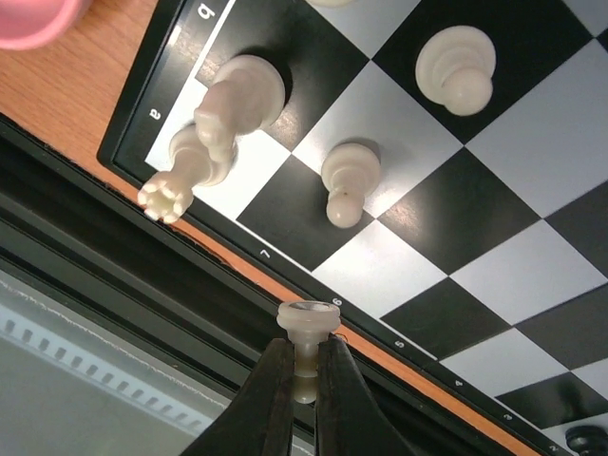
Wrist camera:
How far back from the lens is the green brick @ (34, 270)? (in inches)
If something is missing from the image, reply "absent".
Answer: absent
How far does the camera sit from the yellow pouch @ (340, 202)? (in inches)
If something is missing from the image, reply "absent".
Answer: absent
